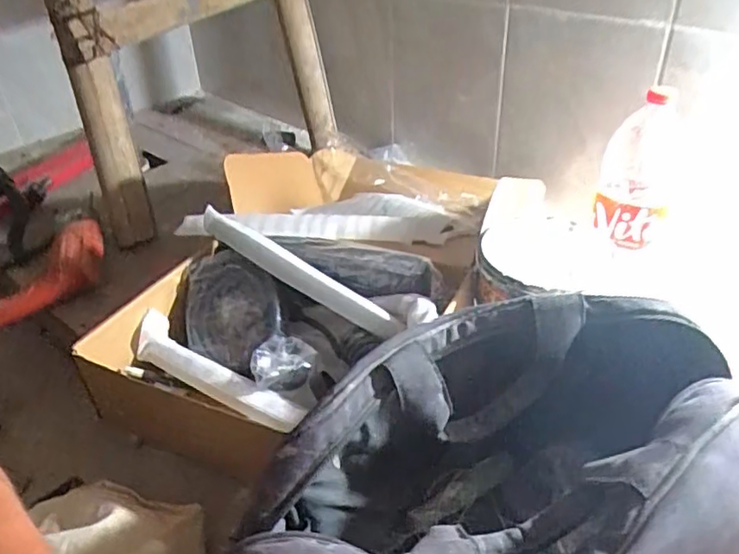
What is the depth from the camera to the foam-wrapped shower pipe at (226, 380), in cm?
70.7
